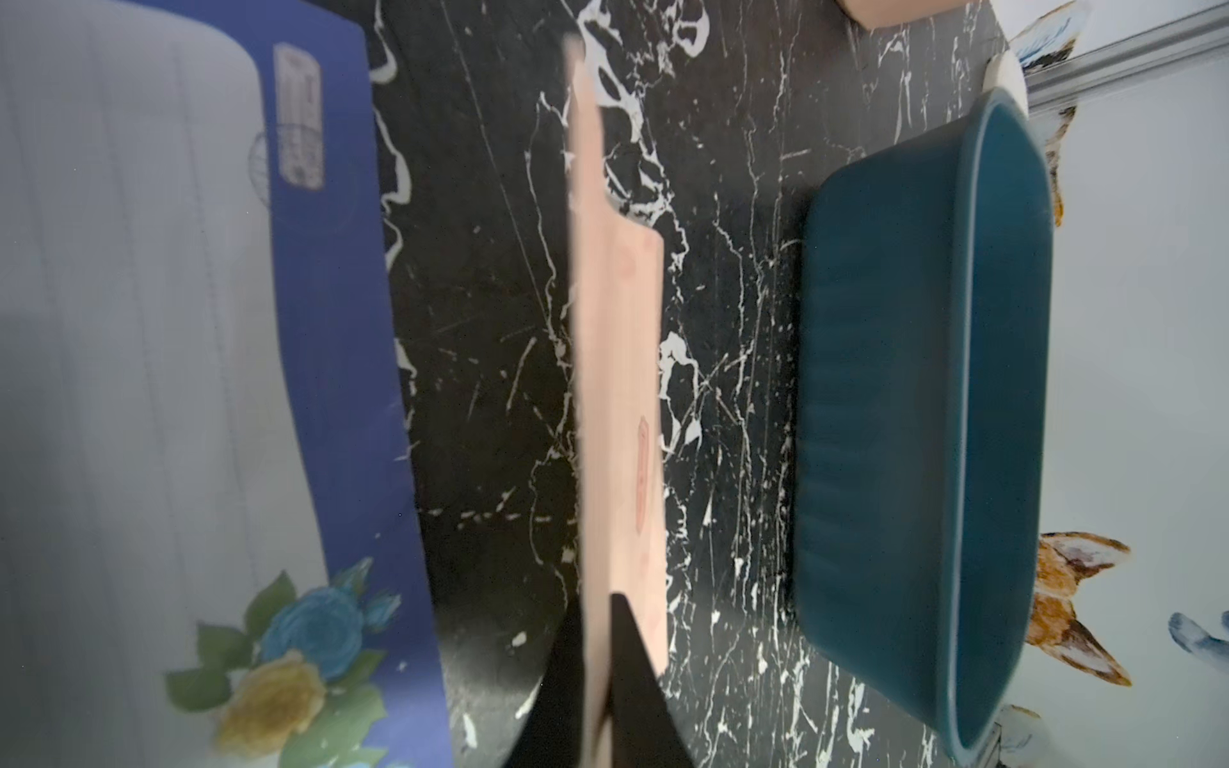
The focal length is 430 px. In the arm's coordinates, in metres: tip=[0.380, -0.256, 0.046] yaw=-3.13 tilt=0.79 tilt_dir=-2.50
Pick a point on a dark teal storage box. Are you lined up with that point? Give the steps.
Dark teal storage box: at (923, 315)
Going straight down, the gripper lands at: (534, 568)
Gap right in the image ≈ 0.125 m
Gap up in the image ≈ 0.067 m
Image right, in the arm's axes = (cos(yaw), sin(yaw)) = (cos(-3.13), sin(-3.13)) = (-1.000, -0.012)
Image up, in the arm's axes = (-sin(yaw), cos(yaw)) = (0.012, -1.000)
Move = gap right · image right + gap up · image up = 0.125 · (-1.000, -0.012) + 0.067 · (0.012, -1.000) = (-0.124, -0.069) m
New position = tip + move = (0.380, -0.256) + (-0.124, -0.069) = (0.256, -0.325) m
Length of the move = √((-0.124)² + (-0.069)²) = 0.142 m
Lined up (within 0.02 m)? 0.142 ≥ 0.02, so no
